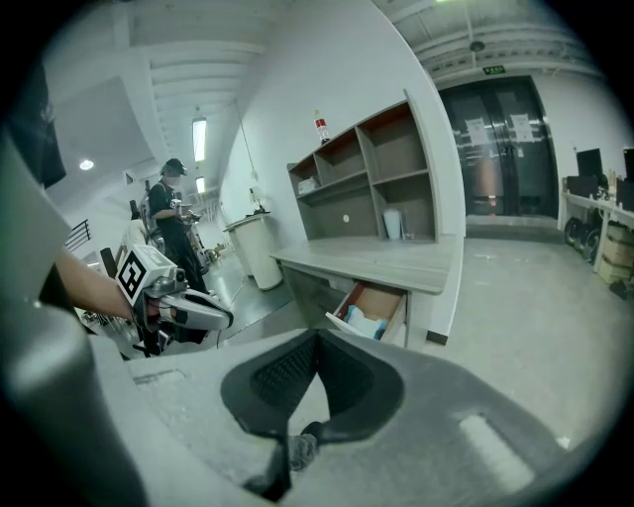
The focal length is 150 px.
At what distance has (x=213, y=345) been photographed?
83.8 centimetres

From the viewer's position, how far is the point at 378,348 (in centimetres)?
7.5

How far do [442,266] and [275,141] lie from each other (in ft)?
5.161

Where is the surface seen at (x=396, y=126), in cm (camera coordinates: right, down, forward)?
(35.3, -57.7, 50.7)

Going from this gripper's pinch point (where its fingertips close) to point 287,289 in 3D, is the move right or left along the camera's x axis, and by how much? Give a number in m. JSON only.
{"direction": "left", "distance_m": 0.303}

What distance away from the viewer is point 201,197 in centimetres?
355.7

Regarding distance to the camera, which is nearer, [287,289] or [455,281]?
[455,281]

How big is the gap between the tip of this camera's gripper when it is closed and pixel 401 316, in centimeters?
41.2

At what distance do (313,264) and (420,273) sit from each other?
40.8 cm

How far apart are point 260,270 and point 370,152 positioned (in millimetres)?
1365

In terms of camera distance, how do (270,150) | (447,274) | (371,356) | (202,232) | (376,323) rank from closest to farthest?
(371,356) → (447,274) → (376,323) → (270,150) → (202,232)

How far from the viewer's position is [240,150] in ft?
6.109

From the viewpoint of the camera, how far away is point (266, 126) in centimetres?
119.6

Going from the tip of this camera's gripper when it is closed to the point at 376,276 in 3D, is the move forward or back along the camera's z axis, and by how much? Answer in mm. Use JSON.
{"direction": "forward", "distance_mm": 306}

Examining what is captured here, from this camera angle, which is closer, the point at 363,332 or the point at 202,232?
the point at 363,332

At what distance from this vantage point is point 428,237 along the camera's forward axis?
579mm

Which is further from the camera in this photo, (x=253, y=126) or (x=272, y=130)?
(x=253, y=126)

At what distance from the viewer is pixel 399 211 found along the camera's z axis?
0.639 m

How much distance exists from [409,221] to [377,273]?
14.05 inches

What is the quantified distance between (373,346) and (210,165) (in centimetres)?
447.7

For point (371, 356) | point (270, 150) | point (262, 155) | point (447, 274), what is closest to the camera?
point (371, 356)

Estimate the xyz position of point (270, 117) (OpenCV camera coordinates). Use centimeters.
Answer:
(-45.8, -130.9, 110.0)

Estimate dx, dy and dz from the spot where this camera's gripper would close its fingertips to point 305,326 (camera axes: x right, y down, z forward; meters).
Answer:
(-0.112, 0.606, 1.169)

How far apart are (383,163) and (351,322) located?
2.369 feet

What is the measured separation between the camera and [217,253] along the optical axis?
3475mm

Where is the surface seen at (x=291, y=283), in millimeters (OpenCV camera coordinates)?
(-201, 223, 1089)

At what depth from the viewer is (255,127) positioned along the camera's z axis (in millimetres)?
1358
